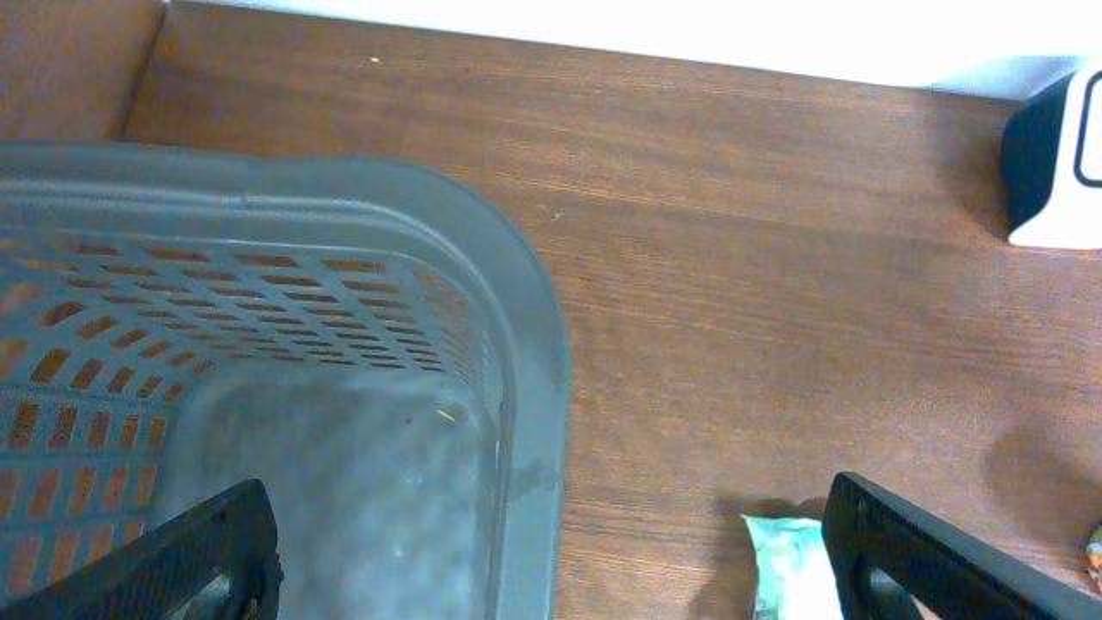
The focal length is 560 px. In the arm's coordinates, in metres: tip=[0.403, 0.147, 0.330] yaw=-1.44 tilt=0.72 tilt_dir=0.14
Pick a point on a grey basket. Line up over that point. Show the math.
Grey basket: pixel (284, 326)
Going straight down, the gripper lands at: (550, 492)
Offset right in the image ≈ -0.155 m
Offset up in the image ≈ 0.082 m
Image right, in the arm's axes = (cos(yaw), sin(yaw)) = (cos(-1.44), sin(-1.44)) = (0.130, -0.991)
Image up, in the arm's axes = (-sin(yaw), cos(yaw)) = (0.991, 0.130)
Move = offset right * image right + offset up * image up = -0.155 * (0.130, -0.991) + 0.082 * (0.991, 0.130) = (0.061, 0.164) m
Target = tip + move = (0.403, 0.147) + (0.061, 0.164) = (0.464, 0.311) m
Distance to move = sqrt(0.061^2 + 0.164^2) = 0.175 m
Lined up before the move (within 0.02 m)? 0.175 >= 0.02, so no
